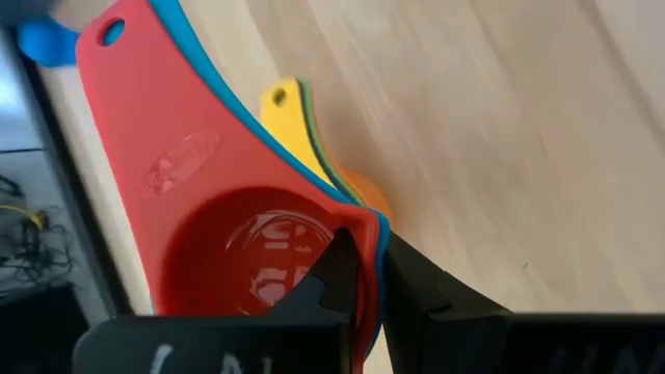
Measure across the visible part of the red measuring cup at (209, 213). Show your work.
Physical span ≈ 5.1 cm
Edge pixels: (147, 281), (270, 149)
Span in the image = √((270 − 147)² + (281 − 149)²) = 180 px
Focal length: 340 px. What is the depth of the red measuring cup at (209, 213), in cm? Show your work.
Distance = focal length × physical span / span in the image = 340 × 5.1 / 180 = 9.6 cm
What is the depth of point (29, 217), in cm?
209.5
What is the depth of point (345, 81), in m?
0.25
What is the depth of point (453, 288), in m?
0.07
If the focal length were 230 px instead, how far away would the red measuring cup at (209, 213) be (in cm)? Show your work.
Distance = focal length × physical span / span in the image = 230 × 5.1 / 180 = 6.5 cm
